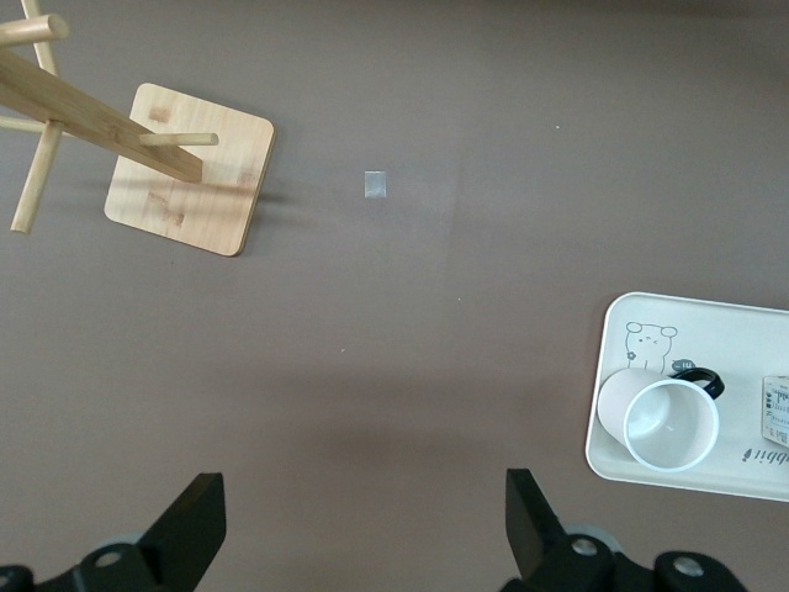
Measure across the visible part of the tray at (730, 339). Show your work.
Real size ≈ 21.9 cm
Edge pixels: (685, 487), (708, 301)
Apparent size = sqrt((708 - 685)^2 + (487 - 301)^2) = 187 px
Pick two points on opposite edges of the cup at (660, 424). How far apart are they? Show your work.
Real size ≈ 9.7 cm
Edge pixels: (660, 374), (660, 470)
Apparent size = 470 - 374 = 96 px
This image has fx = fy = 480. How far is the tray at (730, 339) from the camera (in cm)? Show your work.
Distance from the camera = focal length * real size / apparent size = 480 * 21.9 / 187 = 56.2 cm
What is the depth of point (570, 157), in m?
0.540
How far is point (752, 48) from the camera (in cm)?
53.5
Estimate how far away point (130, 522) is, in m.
0.562
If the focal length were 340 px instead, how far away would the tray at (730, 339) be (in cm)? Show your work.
Distance from the camera = focal length * real size / apparent size = 340 * 21.9 / 187 = 39.8 cm
